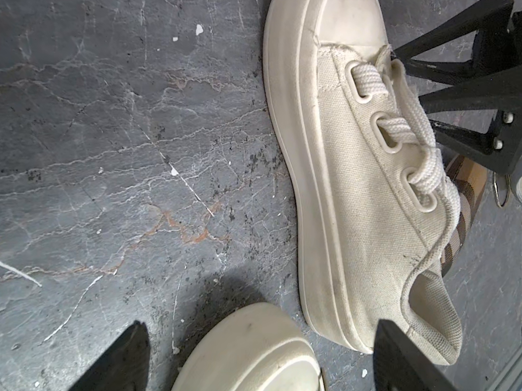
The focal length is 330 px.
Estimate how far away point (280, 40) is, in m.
0.203
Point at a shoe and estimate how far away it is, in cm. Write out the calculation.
Position in the image: (376, 196)
Opposite edges: (291, 179), (440, 154)
Span in pixels = √((440 − 291)² + (179 − 154)²) = 151 px
Real span ≈ 9.1 cm
Depth = focal length × real span / span in pixels = 330 × 9.1 / 151 = 19.9 cm
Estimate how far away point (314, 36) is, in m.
0.191
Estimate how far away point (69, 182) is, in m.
0.150
